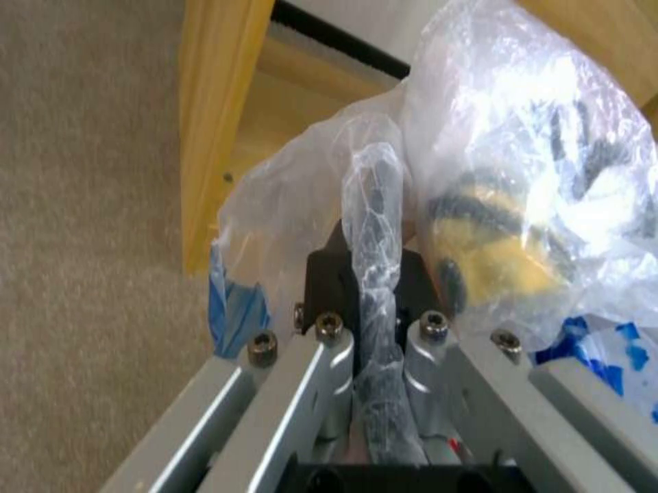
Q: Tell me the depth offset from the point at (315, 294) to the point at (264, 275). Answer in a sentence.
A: It's 5cm deeper.
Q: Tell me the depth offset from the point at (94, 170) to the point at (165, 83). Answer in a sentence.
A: It's 14cm deeper.
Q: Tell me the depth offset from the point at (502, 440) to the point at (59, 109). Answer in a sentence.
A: It's 44cm deeper.
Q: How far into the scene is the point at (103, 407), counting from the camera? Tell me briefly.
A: 38cm from the camera.
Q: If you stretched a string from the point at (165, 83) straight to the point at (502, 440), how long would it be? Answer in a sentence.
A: That's roughly 72cm.
